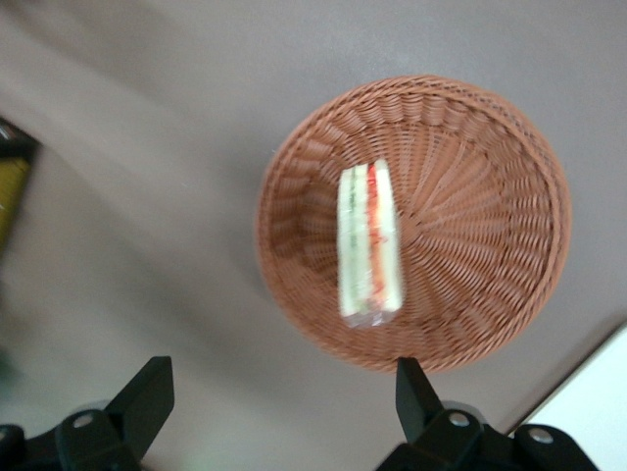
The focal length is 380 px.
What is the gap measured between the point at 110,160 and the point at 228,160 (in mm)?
143

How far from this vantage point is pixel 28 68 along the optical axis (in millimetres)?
421

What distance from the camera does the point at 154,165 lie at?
1.421ft

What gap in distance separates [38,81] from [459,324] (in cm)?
53.6

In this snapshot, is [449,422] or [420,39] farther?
[420,39]

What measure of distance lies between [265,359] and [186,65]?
35.4 cm

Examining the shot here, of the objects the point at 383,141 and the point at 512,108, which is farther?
the point at 383,141

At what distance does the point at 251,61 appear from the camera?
38.9cm

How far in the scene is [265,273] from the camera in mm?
395

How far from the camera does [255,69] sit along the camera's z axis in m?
0.39

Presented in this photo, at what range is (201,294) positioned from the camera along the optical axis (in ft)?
1.54

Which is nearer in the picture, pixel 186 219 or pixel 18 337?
pixel 186 219

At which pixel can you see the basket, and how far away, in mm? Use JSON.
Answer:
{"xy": [490, 196], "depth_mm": 382}

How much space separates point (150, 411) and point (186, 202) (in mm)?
342

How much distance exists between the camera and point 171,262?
464 millimetres

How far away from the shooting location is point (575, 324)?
16.49 inches

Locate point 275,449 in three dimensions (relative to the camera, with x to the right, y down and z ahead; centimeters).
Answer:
(-5.6, 28.9, 52.2)

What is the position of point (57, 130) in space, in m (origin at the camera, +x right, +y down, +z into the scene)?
(-0.299, -0.128, 0.437)
